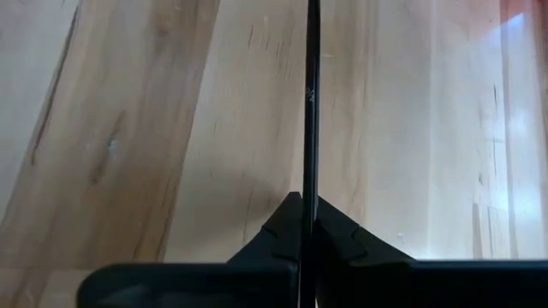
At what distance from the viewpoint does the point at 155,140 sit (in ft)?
0.318

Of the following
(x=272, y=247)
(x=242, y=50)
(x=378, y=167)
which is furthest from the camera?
(x=378, y=167)

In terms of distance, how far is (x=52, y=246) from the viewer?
8.0cm

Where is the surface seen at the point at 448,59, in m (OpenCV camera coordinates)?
(0.115, -0.065, 0.188)

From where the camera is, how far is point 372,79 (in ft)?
0.496

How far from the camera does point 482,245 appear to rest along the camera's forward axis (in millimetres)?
177

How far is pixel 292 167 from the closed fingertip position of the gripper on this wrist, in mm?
18

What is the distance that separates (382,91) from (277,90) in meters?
0.066

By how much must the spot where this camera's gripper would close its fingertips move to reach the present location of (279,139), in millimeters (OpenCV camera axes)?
(-11, -25, 11)

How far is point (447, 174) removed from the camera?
170 millimetres

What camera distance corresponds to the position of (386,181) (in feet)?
0.478

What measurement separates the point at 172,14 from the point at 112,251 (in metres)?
0.087

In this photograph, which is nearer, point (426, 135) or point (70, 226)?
point (70, 226)

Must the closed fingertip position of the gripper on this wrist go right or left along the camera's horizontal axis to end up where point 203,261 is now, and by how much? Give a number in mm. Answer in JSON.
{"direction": "left", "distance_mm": 38}

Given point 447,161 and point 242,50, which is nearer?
point 242,50

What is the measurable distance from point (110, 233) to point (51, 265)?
0.016 meters

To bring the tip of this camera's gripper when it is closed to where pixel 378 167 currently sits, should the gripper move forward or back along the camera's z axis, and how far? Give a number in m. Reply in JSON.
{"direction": "forward", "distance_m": 0.035}

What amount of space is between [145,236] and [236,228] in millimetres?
32

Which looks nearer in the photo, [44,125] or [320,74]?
[44,125]

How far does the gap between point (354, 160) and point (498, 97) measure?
0.524 ft

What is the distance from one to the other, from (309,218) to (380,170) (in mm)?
75

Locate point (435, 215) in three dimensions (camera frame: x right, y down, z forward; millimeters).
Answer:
(90, 35, 160)

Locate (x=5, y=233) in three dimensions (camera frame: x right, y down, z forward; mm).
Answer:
(-76, 22, 76)

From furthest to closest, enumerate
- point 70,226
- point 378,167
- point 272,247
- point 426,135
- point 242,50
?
1. point 426,135
2. point 378,167
3. point 242,50
4. point 70,226
5. point 272,247

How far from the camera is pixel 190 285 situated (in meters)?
0.035

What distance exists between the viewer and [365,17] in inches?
6.11

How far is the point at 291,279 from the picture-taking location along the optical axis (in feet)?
0.121
